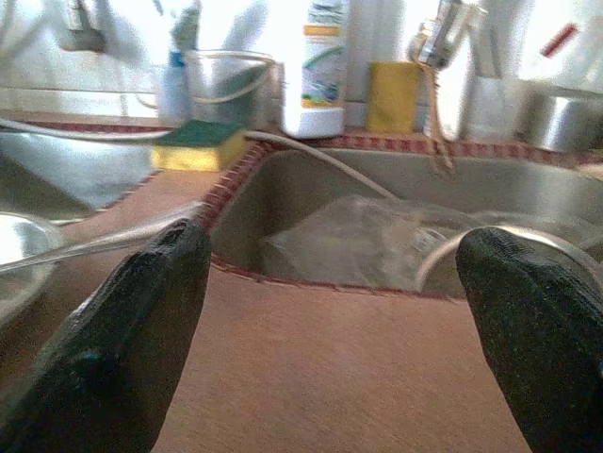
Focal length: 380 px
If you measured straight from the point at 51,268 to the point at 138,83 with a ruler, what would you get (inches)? 19
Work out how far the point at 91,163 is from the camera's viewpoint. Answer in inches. 21
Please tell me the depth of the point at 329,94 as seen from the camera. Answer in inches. 18
